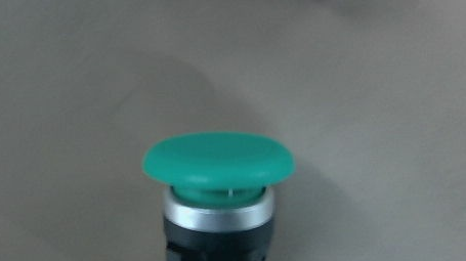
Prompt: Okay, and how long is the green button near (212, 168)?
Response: 1.7 in, roughly.

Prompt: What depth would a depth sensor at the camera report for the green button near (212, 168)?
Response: 5.0 in, roughly.

